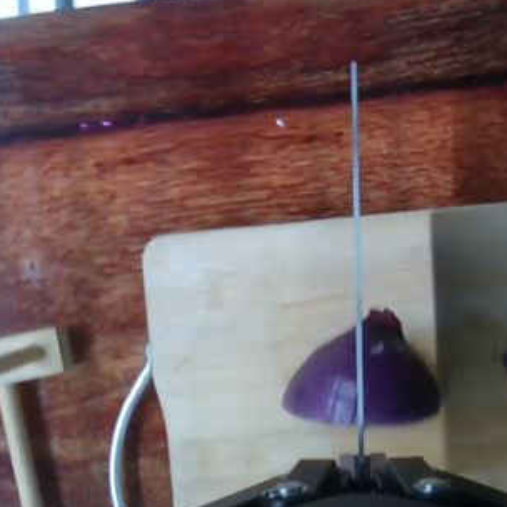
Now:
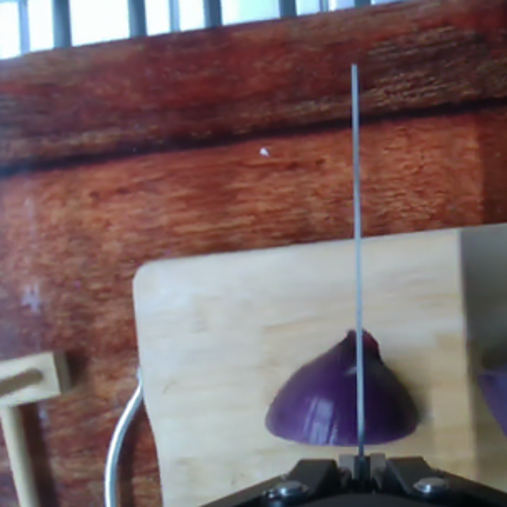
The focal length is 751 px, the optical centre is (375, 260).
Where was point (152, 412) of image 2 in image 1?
[162, 391]
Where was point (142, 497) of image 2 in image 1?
[148, 480]
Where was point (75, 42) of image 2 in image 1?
[78, 4]
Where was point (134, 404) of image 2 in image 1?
[141, 383]
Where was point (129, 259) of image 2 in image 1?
[136, 233]
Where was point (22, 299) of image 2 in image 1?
[21, 273]
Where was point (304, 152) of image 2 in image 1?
[321, 124]
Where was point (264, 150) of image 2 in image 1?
[280, 121]
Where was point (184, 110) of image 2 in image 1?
[195, 77]
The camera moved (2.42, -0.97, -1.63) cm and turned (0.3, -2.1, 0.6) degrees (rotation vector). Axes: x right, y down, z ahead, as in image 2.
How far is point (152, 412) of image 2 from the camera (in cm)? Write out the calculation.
Match in image 1: (162, 391)
Lens distortion: small
Corrected for the turn = (162, 391) rotated by (-0.3, 2.1, -0.6) degrees = (193, 396)
Disparity in x = 193 − 152 = 41 px
Pixels from centre = 193 − 375 = -182 px
Depth = (focal length × move right − pixels from centre × move ahead) ÷ disparity = (751 × 2.42 − (-182) × (-1.63)) ÷ 41 = (1817.42 − 296.66) ÷ 41 = 1520.76 ÷ 41 = 37.1 cm
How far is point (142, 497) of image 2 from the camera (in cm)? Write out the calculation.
Match in image 1: (148, 480)
Lens distortion: small
Corrected for the turn = (148, 480) rotated by (-0.3, 2.1, -0.6) degrees = (180, 484)
Disparity in x = 180 − 142 = 38 px
Pixels from centre = 180 − 375 = -195 px
Depth = (focal length × move right − pixels from centre × move ahead) ÷ disparity = (751 × 2.42 − (-195) × (-1.63)) ÷ 38 = (1817.42 − 317.85) ÷ 38 = 1499.57 ÷ 38 = 39.5 cm
